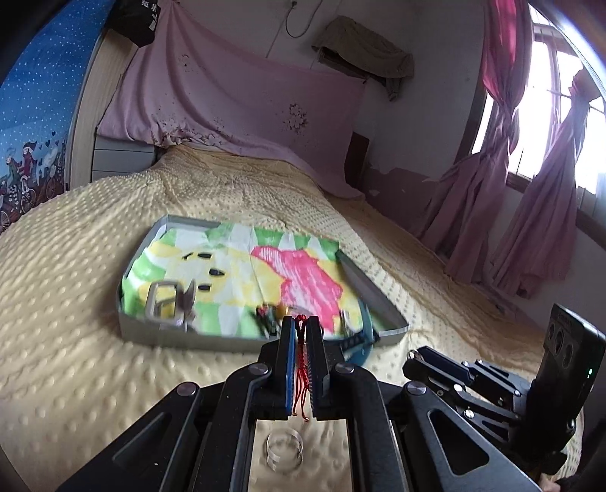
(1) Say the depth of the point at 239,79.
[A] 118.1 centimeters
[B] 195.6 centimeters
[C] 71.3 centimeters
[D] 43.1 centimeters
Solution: A
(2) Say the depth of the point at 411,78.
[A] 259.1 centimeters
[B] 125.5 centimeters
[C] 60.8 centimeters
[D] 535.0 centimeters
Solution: B
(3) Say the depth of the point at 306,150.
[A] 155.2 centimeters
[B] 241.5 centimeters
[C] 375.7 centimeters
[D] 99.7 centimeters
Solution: A
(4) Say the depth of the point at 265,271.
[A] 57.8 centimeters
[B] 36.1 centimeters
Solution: B
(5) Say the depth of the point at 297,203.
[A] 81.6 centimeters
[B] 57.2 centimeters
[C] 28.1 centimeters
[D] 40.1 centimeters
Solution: A
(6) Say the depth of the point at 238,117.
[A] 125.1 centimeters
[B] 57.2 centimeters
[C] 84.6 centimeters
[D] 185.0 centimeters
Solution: A
